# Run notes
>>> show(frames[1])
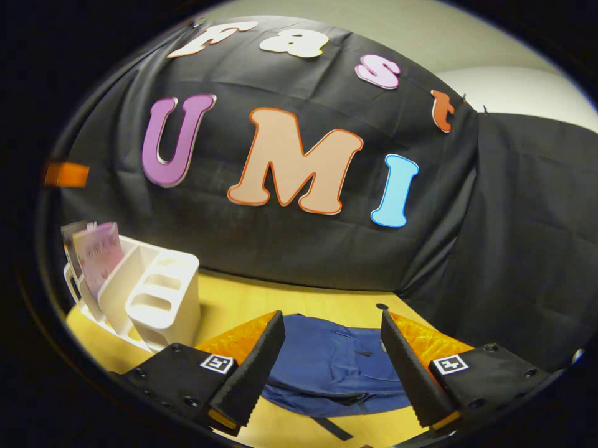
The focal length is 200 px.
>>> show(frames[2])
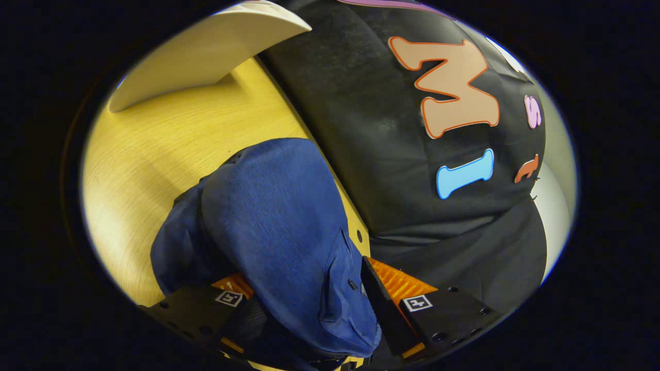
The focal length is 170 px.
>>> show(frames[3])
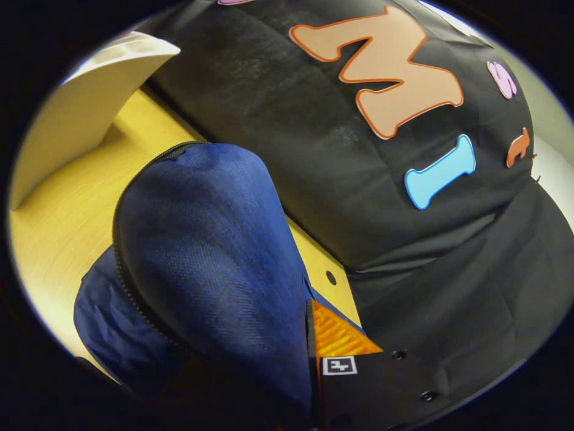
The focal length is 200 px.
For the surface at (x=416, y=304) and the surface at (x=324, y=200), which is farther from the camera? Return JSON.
{"answer": "surface at (x=416, y=304)"}
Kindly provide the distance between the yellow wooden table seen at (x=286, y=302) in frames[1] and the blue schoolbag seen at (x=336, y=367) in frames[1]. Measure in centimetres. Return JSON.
{"answer_cm": 32.7}
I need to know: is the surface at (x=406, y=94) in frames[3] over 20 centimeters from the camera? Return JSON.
{"answer": true}
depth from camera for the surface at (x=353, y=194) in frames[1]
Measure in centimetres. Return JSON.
{"answer_cm": 63.9}
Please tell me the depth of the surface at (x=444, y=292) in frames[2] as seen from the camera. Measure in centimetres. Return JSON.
{"answer_cm": 6.1}
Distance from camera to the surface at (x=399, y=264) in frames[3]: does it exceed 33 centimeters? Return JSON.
{"answer": true}
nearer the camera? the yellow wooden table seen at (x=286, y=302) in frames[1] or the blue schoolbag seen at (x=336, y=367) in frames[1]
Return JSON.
{"answer": "blue schoolbag"}
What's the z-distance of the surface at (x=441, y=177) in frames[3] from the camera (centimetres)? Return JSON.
{"answer_cm": 44.7}
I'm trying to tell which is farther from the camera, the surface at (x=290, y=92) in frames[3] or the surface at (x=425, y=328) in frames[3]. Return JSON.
{"answer": "surface at (x=425, y=328) in frames[3]"}
